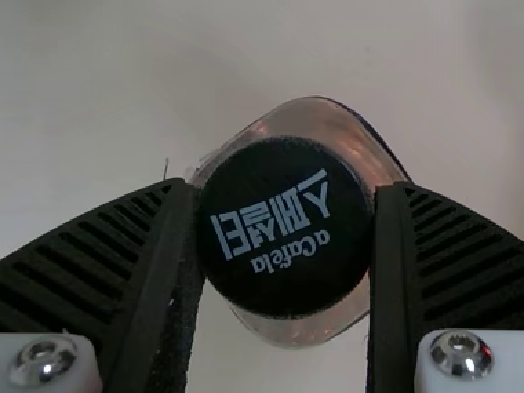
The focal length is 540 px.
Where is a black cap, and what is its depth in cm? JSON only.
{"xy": [284, 214], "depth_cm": 11.7}
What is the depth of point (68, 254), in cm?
9.4
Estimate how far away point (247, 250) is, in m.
0.116
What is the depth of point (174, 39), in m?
0.315
